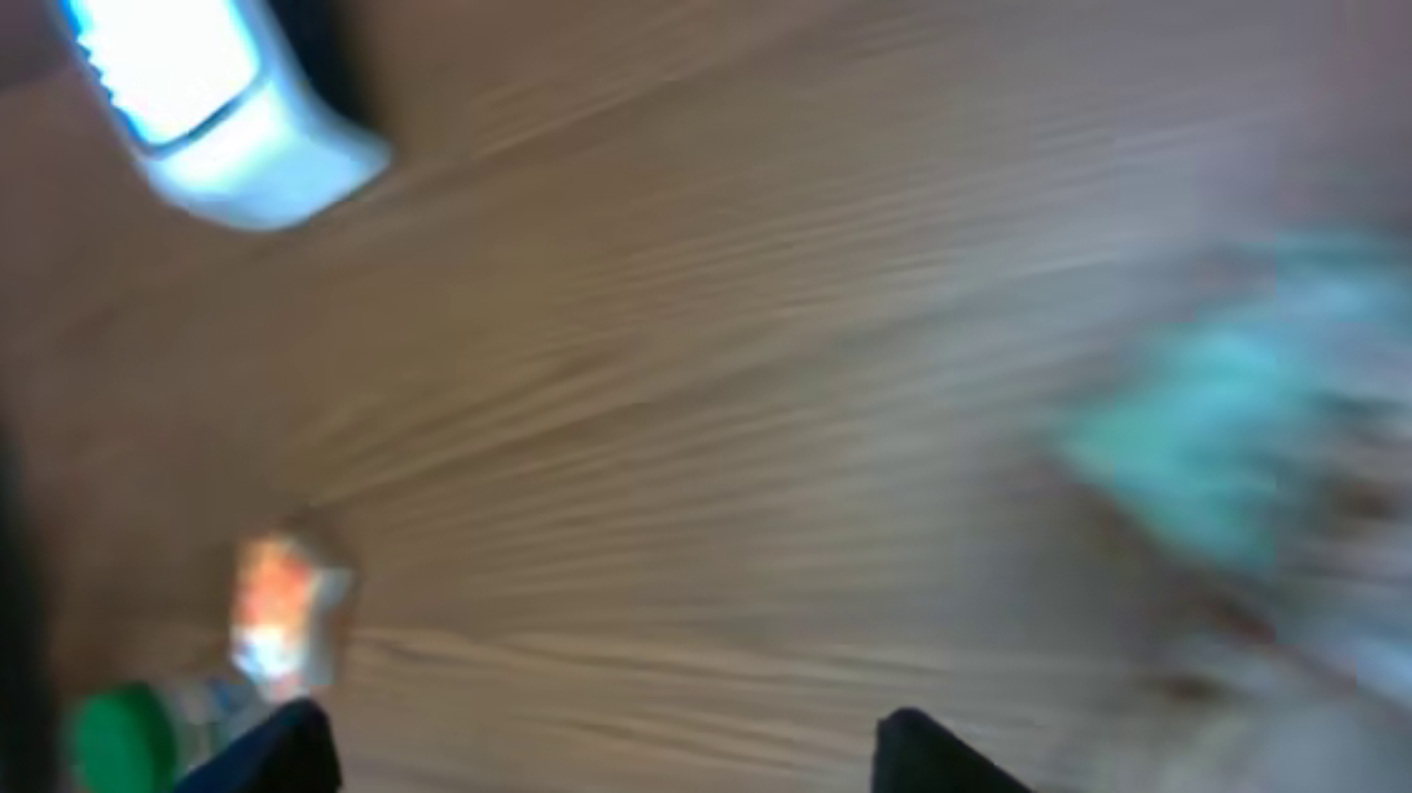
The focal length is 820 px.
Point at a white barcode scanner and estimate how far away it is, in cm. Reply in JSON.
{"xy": [220, 74], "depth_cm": 33.8}
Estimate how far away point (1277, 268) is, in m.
0.219
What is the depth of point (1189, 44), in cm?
22.4
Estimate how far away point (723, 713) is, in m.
0.318
